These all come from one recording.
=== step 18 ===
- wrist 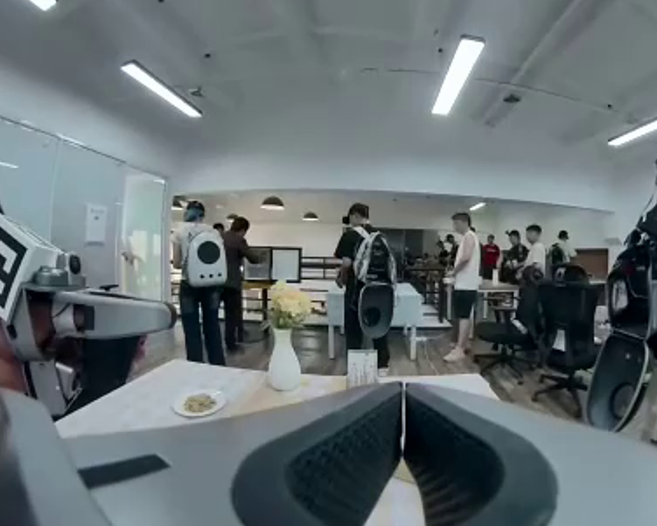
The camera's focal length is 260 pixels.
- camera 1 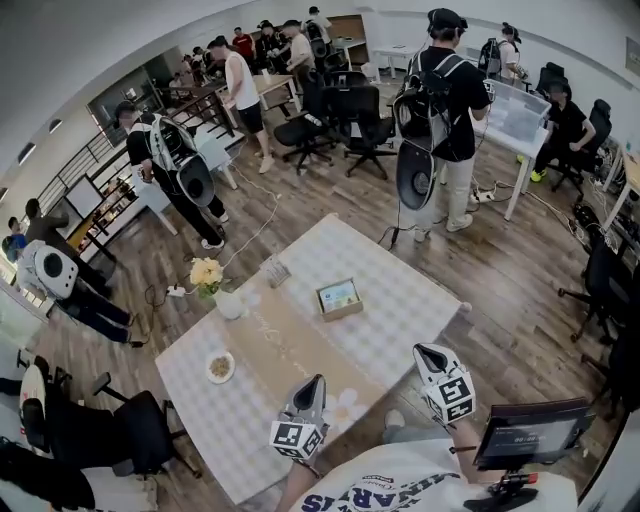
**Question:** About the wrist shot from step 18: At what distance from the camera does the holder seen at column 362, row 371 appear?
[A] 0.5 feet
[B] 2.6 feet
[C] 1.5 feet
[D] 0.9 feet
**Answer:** B

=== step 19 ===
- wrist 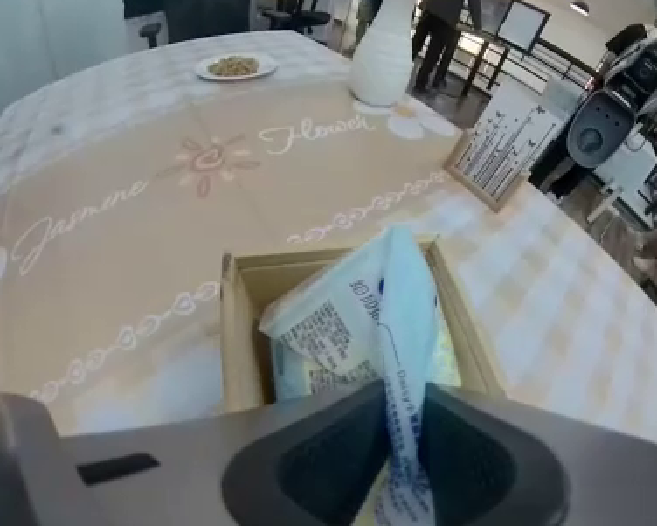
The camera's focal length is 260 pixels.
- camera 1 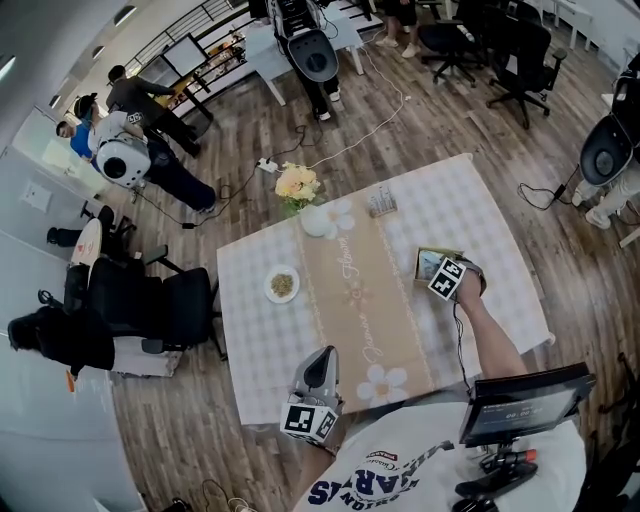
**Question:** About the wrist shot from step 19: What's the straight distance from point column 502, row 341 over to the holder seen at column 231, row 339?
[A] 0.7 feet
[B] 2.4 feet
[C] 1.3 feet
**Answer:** A

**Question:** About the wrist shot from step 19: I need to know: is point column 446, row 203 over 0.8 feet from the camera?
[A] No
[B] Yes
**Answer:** B

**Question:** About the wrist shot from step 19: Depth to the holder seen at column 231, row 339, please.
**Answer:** 0.4 feet

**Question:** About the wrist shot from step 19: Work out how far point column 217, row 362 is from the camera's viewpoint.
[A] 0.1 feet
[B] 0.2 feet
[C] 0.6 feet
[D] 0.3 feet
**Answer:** C

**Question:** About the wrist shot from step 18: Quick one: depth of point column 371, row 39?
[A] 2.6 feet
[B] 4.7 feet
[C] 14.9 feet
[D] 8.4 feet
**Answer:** D

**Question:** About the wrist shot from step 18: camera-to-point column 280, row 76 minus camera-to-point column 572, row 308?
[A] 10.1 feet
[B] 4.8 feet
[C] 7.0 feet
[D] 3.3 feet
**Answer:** C

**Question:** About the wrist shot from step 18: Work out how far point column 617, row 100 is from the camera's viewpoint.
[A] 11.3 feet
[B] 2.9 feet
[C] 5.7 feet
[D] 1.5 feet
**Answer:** C

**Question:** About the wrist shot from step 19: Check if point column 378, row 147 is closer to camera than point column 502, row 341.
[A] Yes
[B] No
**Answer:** B

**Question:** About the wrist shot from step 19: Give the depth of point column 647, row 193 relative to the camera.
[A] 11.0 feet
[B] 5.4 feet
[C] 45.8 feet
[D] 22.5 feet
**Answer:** B

